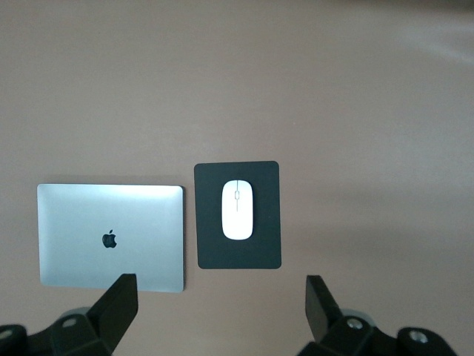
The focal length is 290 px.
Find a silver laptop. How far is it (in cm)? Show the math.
Position in the image: (102, 233)
Edge pixels: (38, 236), (183, 239)
Apparent size = √((183 − 38)² + (239 − 236)²) = 145 px
Physical size ≈ 30.5 cm
Depth = focal length × physical size ÷ apparent size = 290 × 30.5 ÷ 145 = 61.0 cm
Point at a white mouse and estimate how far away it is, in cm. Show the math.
Position in the image: (238, 194)
Edge pixels: (237, 180), (237, 239)
Apparent size = 239 − 180 = 59 px
Physical size ≈ 11.3 cm
Depth = focal length × physical size ÷ apparent size = 290 × 11.3 ÷ 59 = 55.5 cm
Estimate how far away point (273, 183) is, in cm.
55.1
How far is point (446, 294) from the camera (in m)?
0.537
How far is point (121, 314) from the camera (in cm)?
13.4
